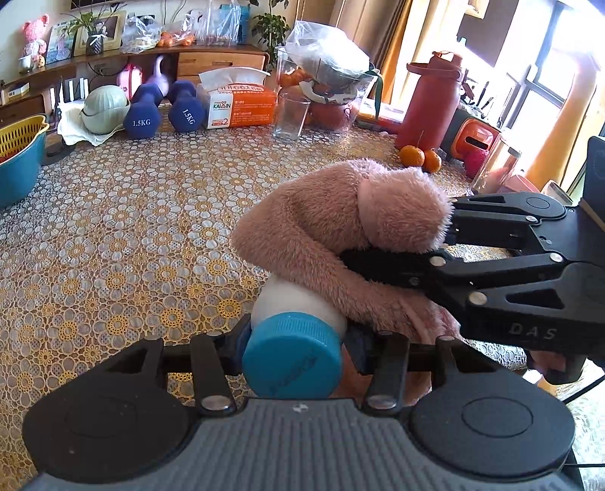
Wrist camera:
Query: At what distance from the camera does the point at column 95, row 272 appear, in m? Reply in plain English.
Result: About 0.219 m from the camera.
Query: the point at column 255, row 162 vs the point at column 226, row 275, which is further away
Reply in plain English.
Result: The point at column 255, row 162 is further away.
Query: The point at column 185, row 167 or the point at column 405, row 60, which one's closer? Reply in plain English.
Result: It looks like the point at column 185, row 167 is nearer.
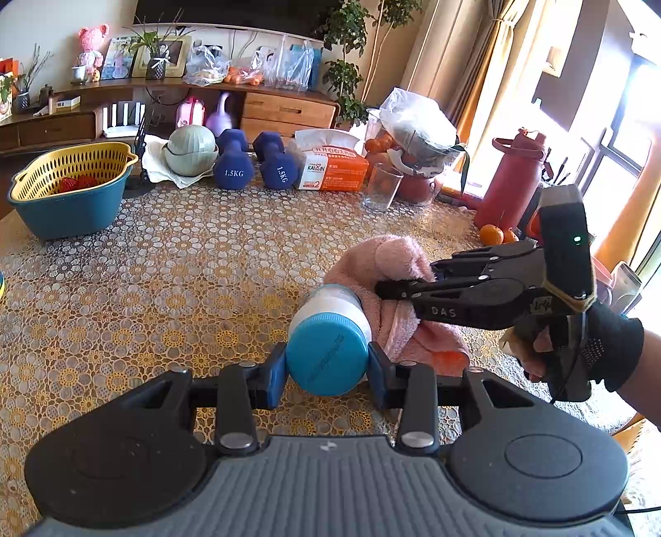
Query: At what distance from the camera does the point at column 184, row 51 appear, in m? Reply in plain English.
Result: About 1.323 m from the camera.
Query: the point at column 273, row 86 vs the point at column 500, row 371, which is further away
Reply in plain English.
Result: The point at column 273, row 86 is further away.
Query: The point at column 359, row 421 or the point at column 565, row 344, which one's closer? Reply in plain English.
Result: It looks like the point at column 565, row 344 is nearer.
